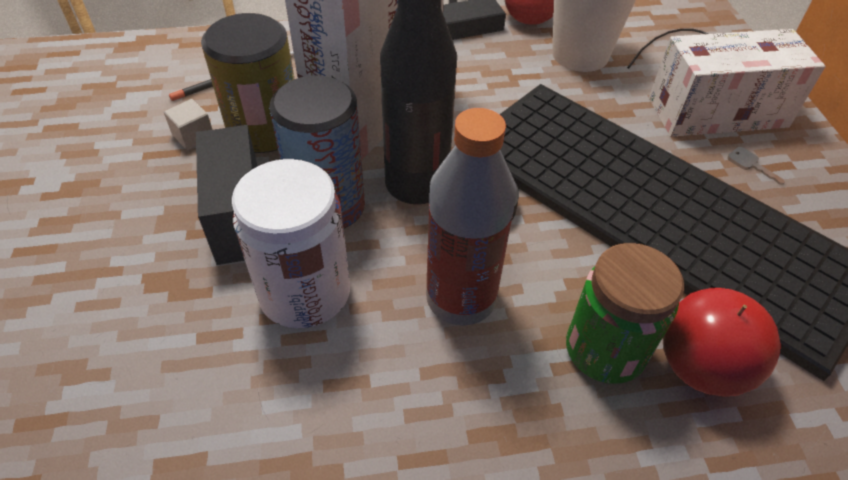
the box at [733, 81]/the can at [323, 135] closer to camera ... The can.
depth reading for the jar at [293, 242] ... 42cm.
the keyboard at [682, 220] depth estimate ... 56cm.
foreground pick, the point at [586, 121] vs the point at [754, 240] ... The point at [754, 240].
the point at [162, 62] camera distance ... 71cm.
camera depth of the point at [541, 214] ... 58cm.
